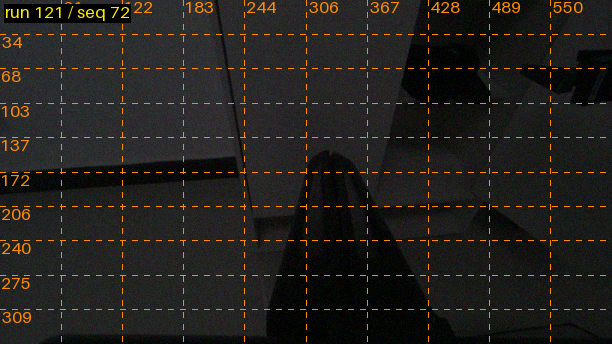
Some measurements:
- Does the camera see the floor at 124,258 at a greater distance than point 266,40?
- yes
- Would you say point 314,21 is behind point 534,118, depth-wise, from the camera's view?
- no
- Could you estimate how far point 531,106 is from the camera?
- Maybe 44.7 cm.
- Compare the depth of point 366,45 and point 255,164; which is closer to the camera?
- Point 366,45 sits closer.
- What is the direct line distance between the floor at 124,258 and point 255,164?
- About 36.1 cm, straight-line.
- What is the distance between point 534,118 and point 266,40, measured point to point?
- ~39.5 cm
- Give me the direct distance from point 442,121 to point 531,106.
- It's about 23.1 cm.
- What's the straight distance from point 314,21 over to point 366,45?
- I'd say 6.6 cm.
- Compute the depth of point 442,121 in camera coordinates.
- Maybe 67.5 cm.
